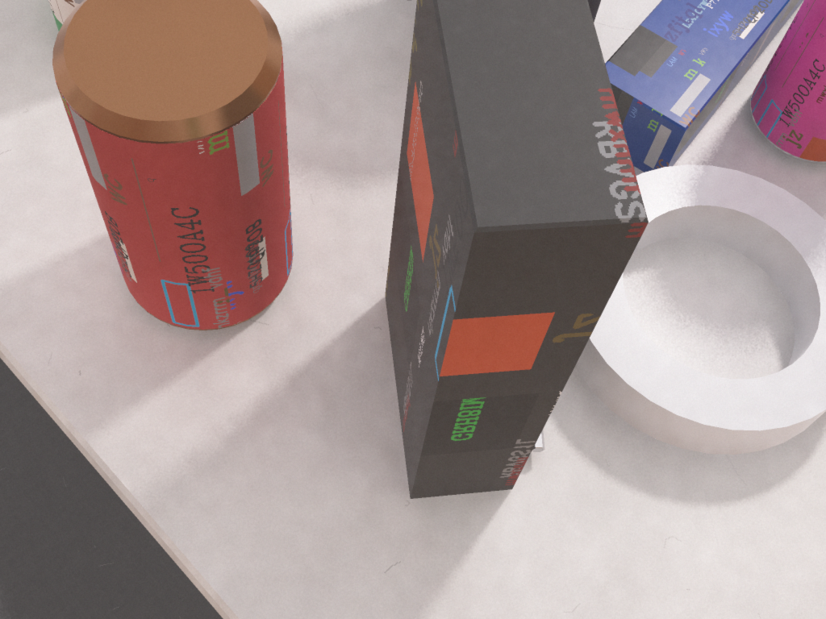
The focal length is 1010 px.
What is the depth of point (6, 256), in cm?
39.2
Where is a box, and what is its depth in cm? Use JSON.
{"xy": [501, 231], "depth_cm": 20.6}
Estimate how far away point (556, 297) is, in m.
0.234
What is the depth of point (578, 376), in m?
0.386
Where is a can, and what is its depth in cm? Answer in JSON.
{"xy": [184, 150], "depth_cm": 28.3}
